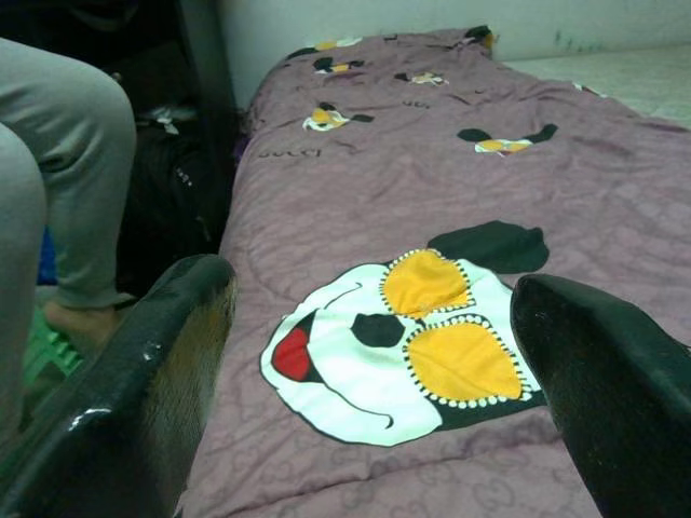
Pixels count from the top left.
extra depth of the spot at 58,89 over the spot at 476,195 (cm):
9.7
the spot at 330,368 distance to camera (cm):
27.8
the spot at 490,203 distance from lens (cm):
46.8
the spot at 469,63 distance from viewpoint (cm):
116.8
the spot at 383,352 depth estimate (cm):
28.3
the spot at 419,57 z-depth (cm):
118.3
